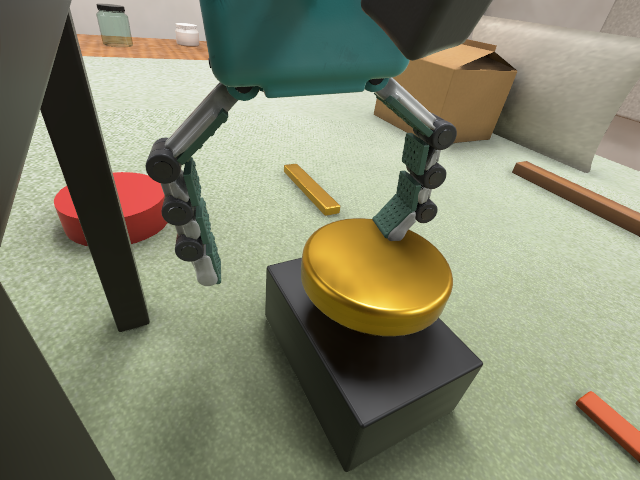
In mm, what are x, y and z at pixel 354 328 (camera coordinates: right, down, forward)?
(18, 46, 179)

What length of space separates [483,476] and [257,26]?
263 millimetres

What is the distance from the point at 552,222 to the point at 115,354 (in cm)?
53.5

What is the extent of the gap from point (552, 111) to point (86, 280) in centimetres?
80.9

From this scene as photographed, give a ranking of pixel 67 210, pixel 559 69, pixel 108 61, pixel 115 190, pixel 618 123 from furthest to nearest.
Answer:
pixel 618 123
pixel 108 61
pixel 559 69
pixel 67 210
pixel 115 190

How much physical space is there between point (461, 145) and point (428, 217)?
571 millimetres

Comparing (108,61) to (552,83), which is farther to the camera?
(108,61)

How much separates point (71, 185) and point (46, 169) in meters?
0.34

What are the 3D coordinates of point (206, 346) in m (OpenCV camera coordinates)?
(-0.085, 0.080, 0.257)

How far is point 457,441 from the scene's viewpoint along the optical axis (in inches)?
8.73

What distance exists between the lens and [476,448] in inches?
8.64

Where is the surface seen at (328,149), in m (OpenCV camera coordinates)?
(0.015, -0.159, 0.607)

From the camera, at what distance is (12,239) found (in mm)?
328

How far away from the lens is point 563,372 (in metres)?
0.28

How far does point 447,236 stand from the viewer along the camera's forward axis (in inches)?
16.52

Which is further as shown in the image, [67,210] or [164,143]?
[67,210]

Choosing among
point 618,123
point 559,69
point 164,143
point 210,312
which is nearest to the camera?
point 164,143

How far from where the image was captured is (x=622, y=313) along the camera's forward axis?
1.118 feet

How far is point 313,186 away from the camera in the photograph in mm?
460

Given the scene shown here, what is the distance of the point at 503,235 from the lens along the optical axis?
1.432 ft

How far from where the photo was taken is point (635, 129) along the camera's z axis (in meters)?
2.51

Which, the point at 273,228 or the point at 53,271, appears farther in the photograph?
the point at 273,228

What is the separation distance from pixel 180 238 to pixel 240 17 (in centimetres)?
11.1
